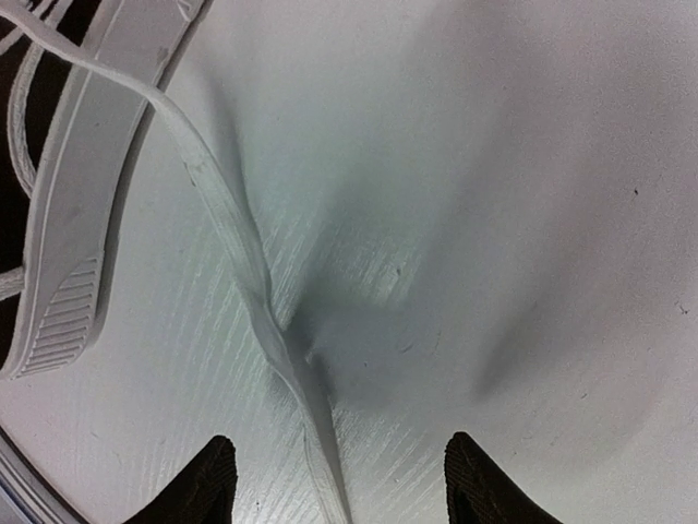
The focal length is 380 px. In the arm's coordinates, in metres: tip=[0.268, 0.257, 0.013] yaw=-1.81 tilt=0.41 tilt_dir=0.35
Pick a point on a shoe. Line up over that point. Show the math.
Shoe: pixel (71, 122)
Going straight down, the gripper lands at: (361, 418)
Error right in the image ~ -0.077 m
Error up in the image ~ 0.092 m
Image right, in the arm's axes = (cos(yaw), sin(yaw)) = (cos(-1.81), sin(-1.81)) = (-0.237, -0.972)
Image up, in the arm's axes = (-sin(yaw), cos(yaw)) = (0.972, -0.237)
Move = error right * image right + error up * image up = -0.077 * (-0.237, -0.972) + 0.092 * (0.972, -0.237) = (0.108, 0.053) m
Goal = tip + move = (0.268, 0.257) + (0.108, 0.053) = (0.376, 0.310) m
Distance to move = sqrt(0.108**2 + 0.053**2) = 0.120 m
Lined up before moving (within 0.02 m)? 0.120 >= 0.02, so no
